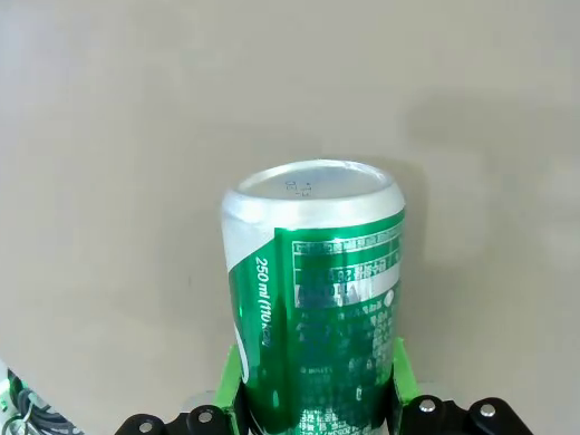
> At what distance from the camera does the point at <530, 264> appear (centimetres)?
13.4 cm
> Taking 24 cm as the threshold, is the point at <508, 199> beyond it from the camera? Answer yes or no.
no
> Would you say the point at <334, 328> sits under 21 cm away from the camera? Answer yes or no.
yes
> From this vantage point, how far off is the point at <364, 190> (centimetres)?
10.7 cm
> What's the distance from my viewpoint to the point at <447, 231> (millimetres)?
144 mm
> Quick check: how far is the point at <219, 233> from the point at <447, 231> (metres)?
0.098 m
